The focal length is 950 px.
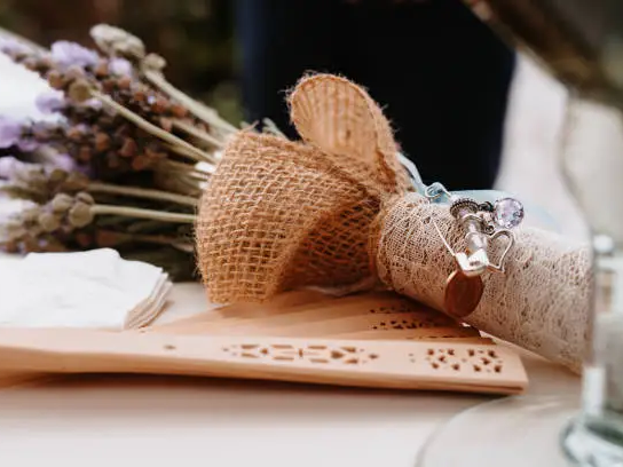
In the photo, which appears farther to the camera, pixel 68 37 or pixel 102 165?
pixel 68 37

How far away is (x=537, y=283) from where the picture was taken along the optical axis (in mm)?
495

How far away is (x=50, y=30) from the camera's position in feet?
11.3

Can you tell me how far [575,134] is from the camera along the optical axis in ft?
1.21

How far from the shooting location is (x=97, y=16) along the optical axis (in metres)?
3.37

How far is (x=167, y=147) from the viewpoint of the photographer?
0.72 m

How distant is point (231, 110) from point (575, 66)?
8.38 feet

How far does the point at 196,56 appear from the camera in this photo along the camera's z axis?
3.31 metres

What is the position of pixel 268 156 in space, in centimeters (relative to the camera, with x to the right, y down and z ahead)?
(-3, -5, 61)

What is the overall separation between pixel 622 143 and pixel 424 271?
219mm

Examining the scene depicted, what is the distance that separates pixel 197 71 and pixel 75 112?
267 centimetres

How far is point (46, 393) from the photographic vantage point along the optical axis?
49cm

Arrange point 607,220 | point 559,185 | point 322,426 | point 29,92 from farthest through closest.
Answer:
point 559,185 > point 29,92 > point 322,426 > point 607,220

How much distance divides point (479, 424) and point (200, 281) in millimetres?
314

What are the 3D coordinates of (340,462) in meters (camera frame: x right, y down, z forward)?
(0.01, 0.10, 0.41)

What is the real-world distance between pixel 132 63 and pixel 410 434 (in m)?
0.44

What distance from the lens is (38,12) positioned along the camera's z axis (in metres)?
3.44

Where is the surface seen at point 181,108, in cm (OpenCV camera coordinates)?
(-10, -9, 71)

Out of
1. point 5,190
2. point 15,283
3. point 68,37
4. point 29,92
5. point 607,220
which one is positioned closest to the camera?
point 607,220

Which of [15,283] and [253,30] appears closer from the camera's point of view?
[15,283]

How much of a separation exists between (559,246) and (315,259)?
18 centimetres

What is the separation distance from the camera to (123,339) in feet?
1.61

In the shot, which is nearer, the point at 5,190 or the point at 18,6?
the point at 5,190
